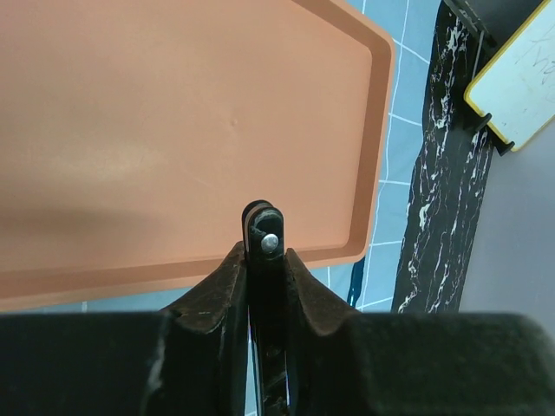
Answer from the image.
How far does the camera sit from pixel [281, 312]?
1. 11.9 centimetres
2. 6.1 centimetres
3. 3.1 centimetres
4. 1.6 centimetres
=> 1. 11.9 centimetres
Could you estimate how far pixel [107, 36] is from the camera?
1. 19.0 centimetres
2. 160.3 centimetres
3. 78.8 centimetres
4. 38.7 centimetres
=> 1. 19.0 centimetres
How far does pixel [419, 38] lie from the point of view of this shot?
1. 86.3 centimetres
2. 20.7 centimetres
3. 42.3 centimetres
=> 3. 42.3 centimetres
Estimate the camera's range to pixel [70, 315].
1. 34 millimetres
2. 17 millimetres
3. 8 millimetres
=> 1. 34 millimetres
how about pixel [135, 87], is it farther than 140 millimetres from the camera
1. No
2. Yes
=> 2. Yes
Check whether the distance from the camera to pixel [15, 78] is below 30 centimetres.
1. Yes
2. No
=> 1. Yes
